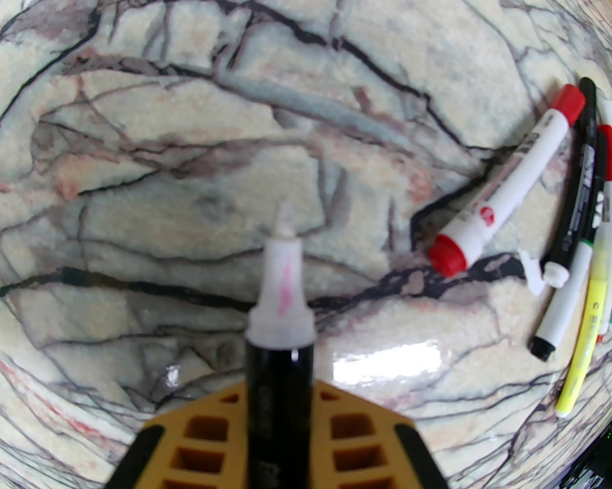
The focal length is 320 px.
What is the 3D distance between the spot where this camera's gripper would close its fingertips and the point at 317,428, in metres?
0.033

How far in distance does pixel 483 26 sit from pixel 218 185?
14.7 centimetres

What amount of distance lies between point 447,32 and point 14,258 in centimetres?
20.6

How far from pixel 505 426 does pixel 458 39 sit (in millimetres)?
203

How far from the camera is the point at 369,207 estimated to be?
0.102 meters

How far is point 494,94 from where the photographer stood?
0.340 feet

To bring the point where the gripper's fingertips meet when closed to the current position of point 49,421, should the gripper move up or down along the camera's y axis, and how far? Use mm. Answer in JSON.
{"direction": "down", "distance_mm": 44}

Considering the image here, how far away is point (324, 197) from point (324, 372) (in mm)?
61

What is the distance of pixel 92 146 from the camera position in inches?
3.70

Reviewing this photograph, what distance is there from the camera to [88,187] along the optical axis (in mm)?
95

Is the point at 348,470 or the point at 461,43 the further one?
the point at 461,43

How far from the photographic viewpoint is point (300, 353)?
2.16 inches

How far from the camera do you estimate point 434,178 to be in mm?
103

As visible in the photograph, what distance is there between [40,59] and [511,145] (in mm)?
209

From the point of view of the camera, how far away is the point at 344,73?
9.9 centimetres

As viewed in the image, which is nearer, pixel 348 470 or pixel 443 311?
pixel 348 470

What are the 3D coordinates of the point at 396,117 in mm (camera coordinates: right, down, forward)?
(41, -41, 101)

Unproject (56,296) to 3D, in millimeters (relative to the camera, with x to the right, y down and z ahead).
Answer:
(-84, 23, 96)

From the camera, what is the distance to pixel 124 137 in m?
0.095

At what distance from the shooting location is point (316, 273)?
0.336 ft

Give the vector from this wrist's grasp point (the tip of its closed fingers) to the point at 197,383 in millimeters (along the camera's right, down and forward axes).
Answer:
(-24, 7, 10)

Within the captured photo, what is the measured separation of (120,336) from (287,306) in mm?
74

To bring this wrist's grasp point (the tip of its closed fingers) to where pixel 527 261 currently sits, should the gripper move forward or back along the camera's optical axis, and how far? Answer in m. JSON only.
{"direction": "forward", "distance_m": 0.018}

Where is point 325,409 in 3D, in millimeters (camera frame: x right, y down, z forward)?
(12, 43, 70)

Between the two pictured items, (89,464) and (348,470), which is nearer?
(348,470)
